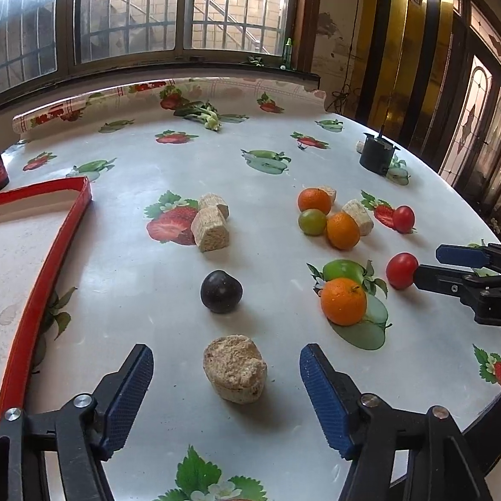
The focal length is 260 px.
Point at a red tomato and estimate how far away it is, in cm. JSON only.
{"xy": [403, 218], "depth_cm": 25.3}
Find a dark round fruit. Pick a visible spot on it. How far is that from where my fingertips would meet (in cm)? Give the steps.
Where the fingertips would meet: at (224, 347), depth ~ 13.1 cm
Dark round fruit: at (221, 290), depth ~ 16.9 cm
Forward = object depth - fingertip depth = 16.9 - 13.1 = 3.8 cm
Right of the fingertips ~ -0.3 cm
Down from the fingertips ~ -2.7 cm
Distance = sqrt(forward**2 + right**2 + down**2) = sqrt(3.8**2 + (-0.3)**2 + (-2.7)**2) = 4.7 cm
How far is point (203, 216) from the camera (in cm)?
21.2
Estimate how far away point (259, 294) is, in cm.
19.5
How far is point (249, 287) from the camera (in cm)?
19.9
